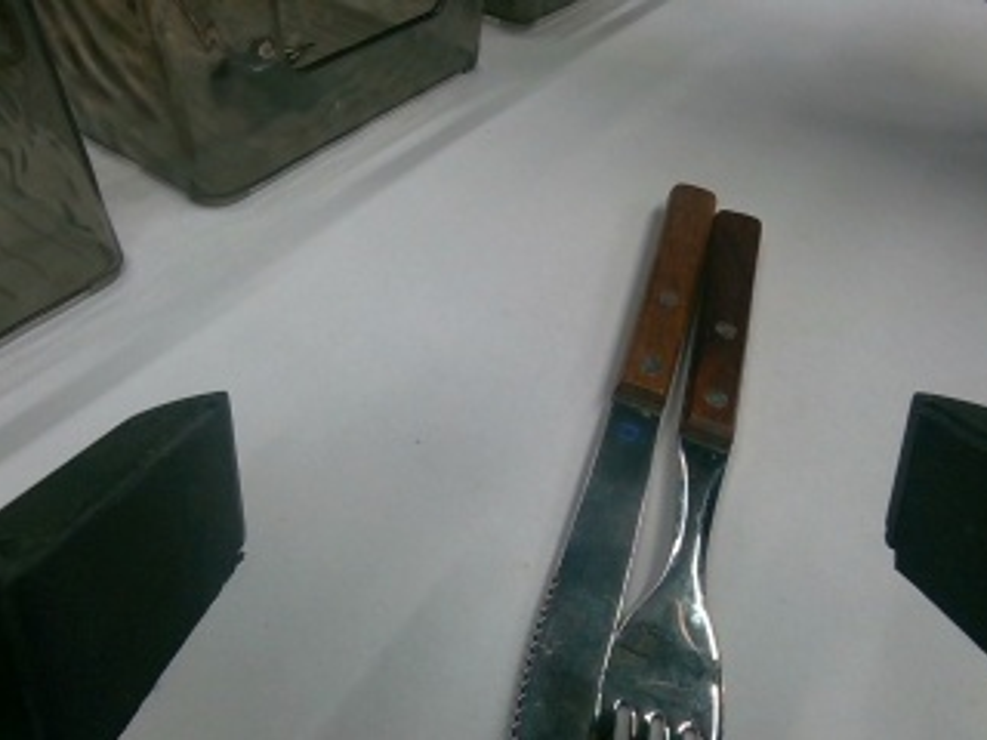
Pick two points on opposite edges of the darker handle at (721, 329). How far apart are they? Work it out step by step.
Real span ≈ 1.4 cm
Edge pixels: (698, 326), (747, 333)
Span in the image = √((747 - 698)² + (333 - 326)²) = 49 px
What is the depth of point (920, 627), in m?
0.147
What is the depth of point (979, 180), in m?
0.286
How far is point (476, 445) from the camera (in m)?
0.164
